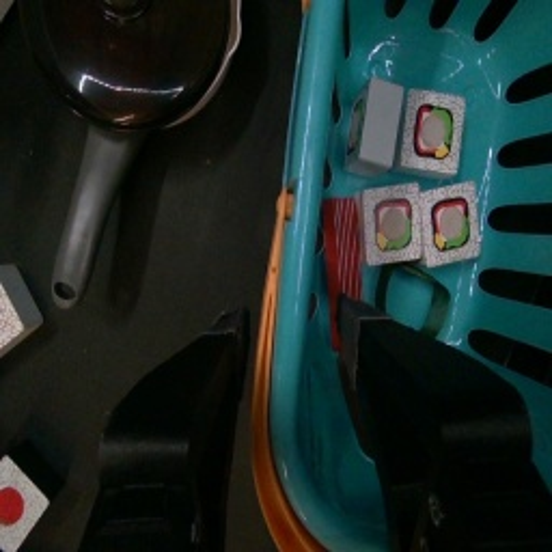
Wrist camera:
the spot at <240, 100> depth (from camera): 23.1cm
deeper object, the spot at <272, 141> vs the spot at <83, 231>: the spot at <272, 141>
the spot at <231, 85> depth (from camera): 23.0cm
distance from camera to the spot at <238, 281>: 23.7cm
estimated 3D distance, the spot at <240, 100> to the spot at <272, 141>: 3.0cm
depth at the spot at <186, 257>: 23.4cm
the spot at <5, 335> / the spot at <238, 281> distance: 14.9cm
